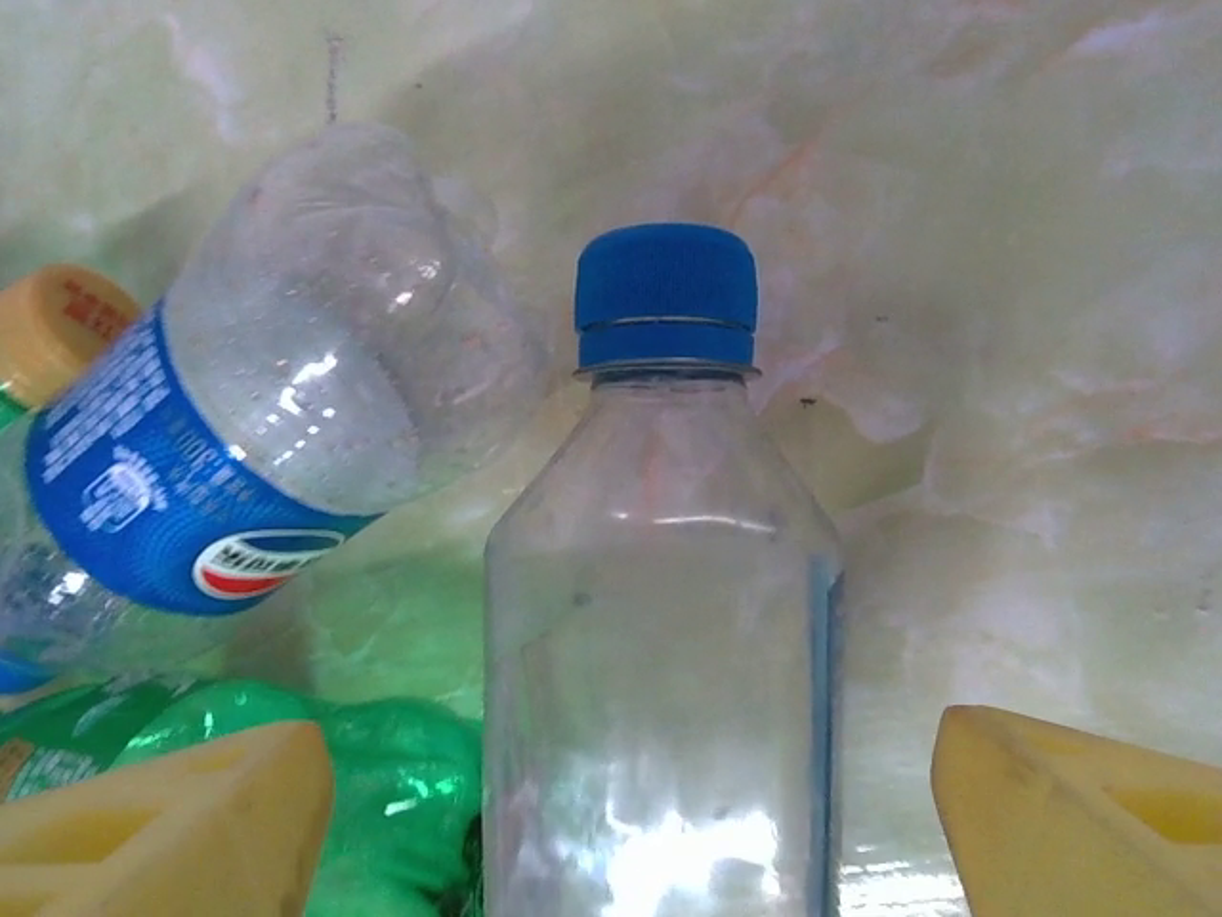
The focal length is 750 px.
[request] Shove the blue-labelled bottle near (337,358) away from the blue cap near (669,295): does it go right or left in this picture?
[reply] left
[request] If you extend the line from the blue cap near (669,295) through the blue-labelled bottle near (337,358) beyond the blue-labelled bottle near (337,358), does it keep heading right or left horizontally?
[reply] left
